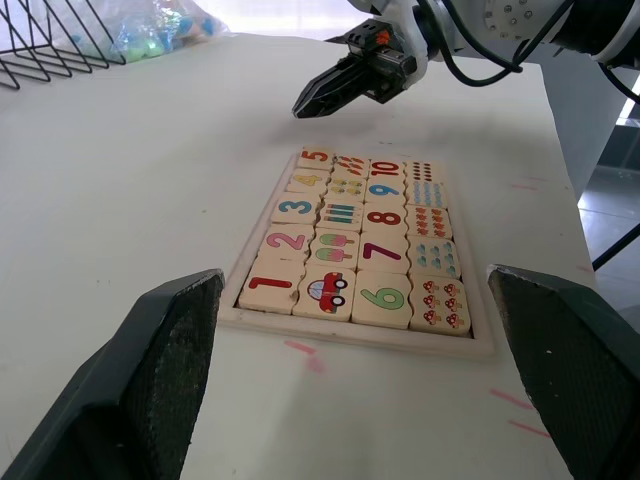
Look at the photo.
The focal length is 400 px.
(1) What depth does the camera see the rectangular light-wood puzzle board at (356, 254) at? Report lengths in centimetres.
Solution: The rectangular light-wood puzzle board at (356, 254) sits about 22.3 centimetres away.
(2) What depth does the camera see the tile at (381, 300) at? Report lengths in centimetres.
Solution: The tile at (381, 300) sits about 19.6 centimetres away.
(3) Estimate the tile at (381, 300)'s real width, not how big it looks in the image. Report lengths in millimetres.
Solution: Best guess: 27 millimetres.
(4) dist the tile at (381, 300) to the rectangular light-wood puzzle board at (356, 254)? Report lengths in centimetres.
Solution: Around 3.6 centimetres, point to point.
